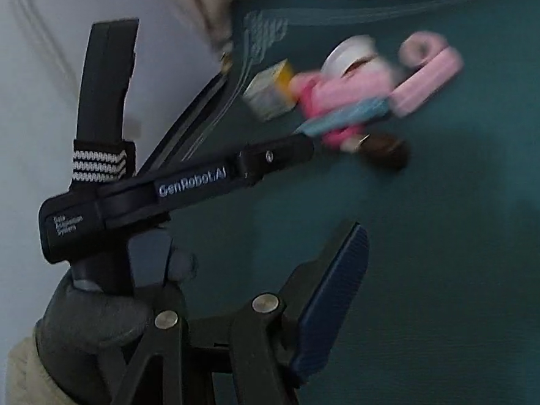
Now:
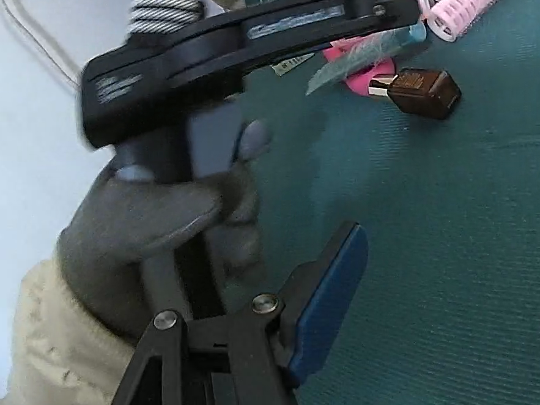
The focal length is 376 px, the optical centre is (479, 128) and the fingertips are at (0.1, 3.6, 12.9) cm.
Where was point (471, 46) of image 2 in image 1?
[421, 119]
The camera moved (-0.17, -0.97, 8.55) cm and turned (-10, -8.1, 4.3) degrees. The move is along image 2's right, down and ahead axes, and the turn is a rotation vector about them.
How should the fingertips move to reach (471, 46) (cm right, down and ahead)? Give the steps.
Match in image 1: (421, 119)
Lens distortion: small
With the camera's turn undone = (421, 119) rotated by (10, 8.1, -4.3) degrees = (471, 55)
Parallax in y = 55 − 46 = 9 px, too small to triangulate
Depth ≈ 22.8 cm
Right of the camera = (x − centre x) × depth ÷ focal length = (471 − 479) × 22.8 ÷ 376 = -0.5 cm
Down from the camera = (y − centre y) × depth ÷ focal length = (46 − 128) × 22.8 ÷ 376 = -5.0 cm
From the fingertips = (right, down, depth) − fingertips = (-0.5, -5.0, 22.8) − (0.1, 3.6, 12.9) = (-0.6, -8.6, 9.9) cm
Would the fingertips close on that exact spot? no
